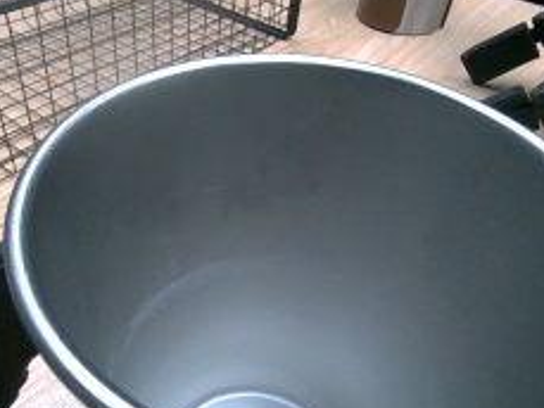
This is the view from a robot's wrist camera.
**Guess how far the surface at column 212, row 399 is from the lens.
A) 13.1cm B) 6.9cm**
A

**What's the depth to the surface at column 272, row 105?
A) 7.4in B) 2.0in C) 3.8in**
C

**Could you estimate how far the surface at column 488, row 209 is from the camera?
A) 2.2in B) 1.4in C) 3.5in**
C

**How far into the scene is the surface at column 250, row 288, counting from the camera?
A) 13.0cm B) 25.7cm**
A

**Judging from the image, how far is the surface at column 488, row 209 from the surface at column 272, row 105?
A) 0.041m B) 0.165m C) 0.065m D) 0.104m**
A

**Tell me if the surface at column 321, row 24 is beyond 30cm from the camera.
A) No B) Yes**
B

